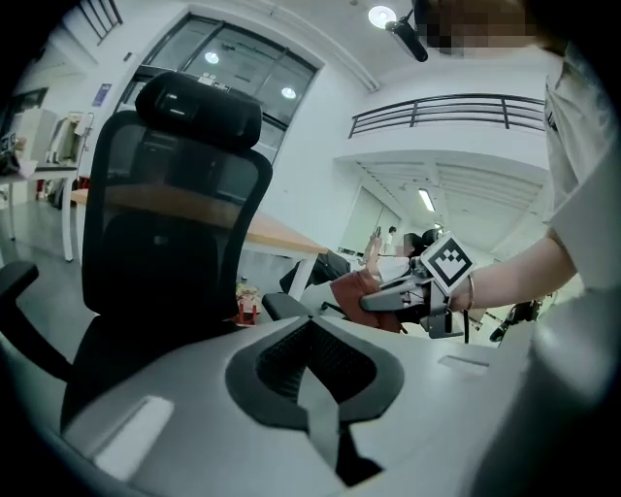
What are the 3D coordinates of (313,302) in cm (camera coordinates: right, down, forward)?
(3.8, 59.5, 150.7)

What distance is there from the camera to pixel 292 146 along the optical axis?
2496 millimetres

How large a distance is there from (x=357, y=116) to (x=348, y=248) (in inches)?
137.20

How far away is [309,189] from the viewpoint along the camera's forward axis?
2977mm

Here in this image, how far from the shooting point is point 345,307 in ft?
0.859

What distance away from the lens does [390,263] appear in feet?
3.520

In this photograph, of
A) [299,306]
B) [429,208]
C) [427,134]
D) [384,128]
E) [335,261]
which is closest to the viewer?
[299,306]

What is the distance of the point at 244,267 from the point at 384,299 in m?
1.682

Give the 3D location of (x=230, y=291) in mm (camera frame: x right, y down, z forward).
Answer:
(-240, 136, 400)

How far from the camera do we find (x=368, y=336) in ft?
0.237

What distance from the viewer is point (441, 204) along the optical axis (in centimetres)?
306.5

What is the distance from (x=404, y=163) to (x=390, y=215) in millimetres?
2717

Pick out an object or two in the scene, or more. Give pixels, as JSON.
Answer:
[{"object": "chair", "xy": [165, 214]}]

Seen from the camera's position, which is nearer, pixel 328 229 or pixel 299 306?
pixel 299 306

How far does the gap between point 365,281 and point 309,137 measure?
3.242m

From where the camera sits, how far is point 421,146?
1.518m

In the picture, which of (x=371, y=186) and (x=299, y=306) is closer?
(x=299, y=306)

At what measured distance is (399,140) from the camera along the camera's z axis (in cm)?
180.0
